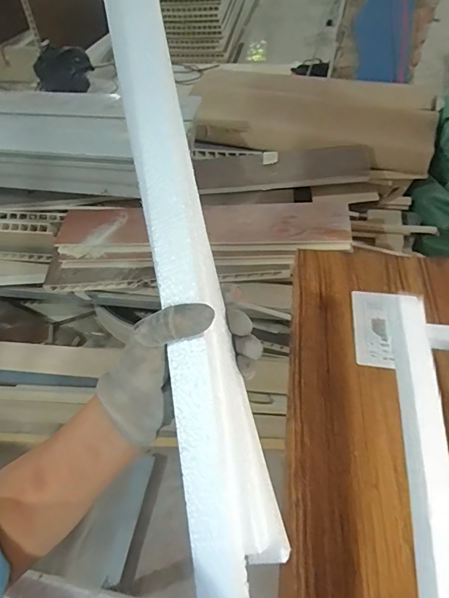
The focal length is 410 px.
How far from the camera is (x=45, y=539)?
0.332 meters

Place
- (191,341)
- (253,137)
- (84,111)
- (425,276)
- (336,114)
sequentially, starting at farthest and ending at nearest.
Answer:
(336,114)
(253,137)
(84,111)
(425,276)
(191,341)

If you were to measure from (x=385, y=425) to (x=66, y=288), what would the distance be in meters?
1.246

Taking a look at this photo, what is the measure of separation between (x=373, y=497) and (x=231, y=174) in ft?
4.132

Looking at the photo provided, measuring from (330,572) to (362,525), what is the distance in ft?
0.159

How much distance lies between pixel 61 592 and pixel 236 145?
1.515 m

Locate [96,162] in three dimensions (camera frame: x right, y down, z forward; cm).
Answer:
(-42.2, -44.8, 129.5)

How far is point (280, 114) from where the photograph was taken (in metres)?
1.798

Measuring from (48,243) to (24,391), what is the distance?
0.651 m

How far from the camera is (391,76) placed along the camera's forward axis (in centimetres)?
180.8

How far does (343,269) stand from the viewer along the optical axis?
0.554 m

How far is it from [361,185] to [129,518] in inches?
53.99

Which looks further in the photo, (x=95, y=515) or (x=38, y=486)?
(x=95, y=515)

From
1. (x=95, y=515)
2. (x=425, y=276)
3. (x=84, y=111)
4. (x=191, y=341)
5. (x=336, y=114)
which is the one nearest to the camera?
(x=191, y=341)

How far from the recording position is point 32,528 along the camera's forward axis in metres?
0.320

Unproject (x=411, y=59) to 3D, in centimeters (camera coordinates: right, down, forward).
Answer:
(77.3, -100.7, 177.7)

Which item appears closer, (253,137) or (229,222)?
(229,222)

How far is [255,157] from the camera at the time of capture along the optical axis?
1479mm

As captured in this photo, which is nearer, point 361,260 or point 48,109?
point 361,260

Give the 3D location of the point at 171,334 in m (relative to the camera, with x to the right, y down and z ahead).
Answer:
(-0.040, 0.025, 0.294)

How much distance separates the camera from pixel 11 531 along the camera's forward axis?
318mm

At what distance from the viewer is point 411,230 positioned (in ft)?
5.107

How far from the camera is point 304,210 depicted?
1354 millimetres
